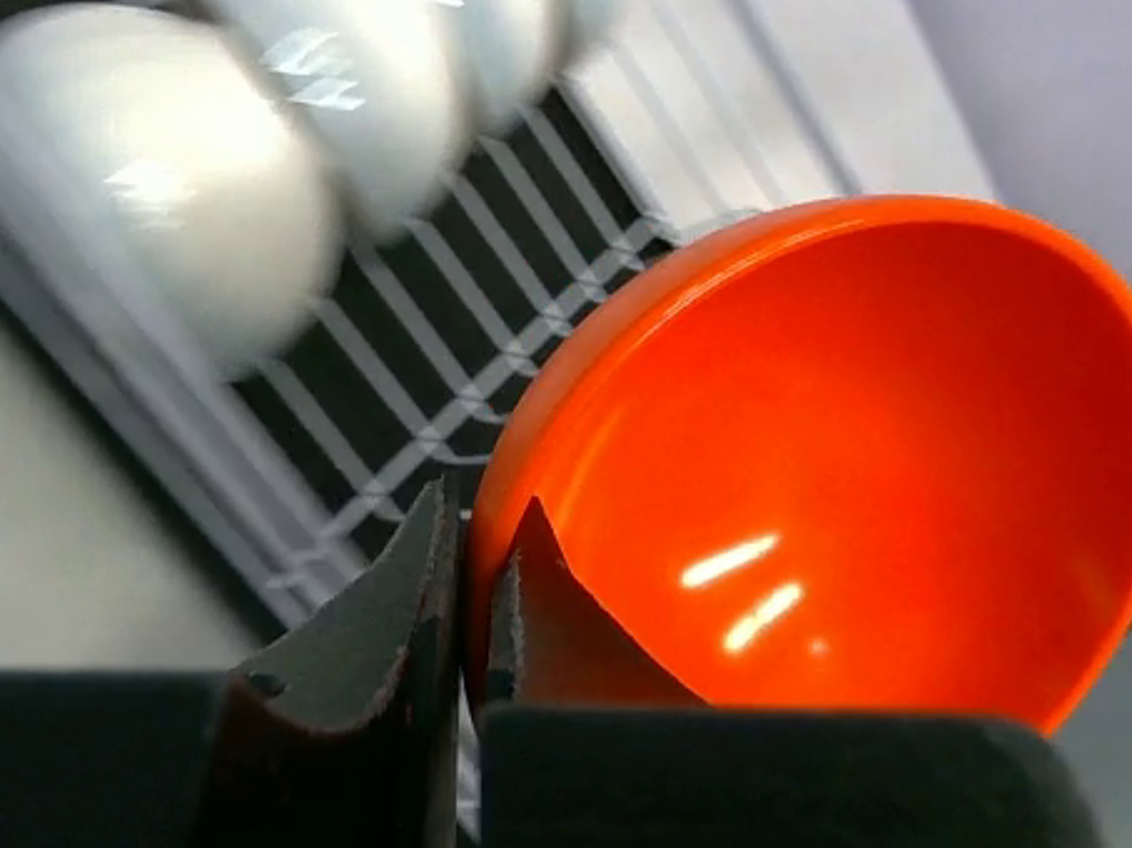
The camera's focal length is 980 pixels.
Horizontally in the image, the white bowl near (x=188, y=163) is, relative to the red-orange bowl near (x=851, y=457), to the left.
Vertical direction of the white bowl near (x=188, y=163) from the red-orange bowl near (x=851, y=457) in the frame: up
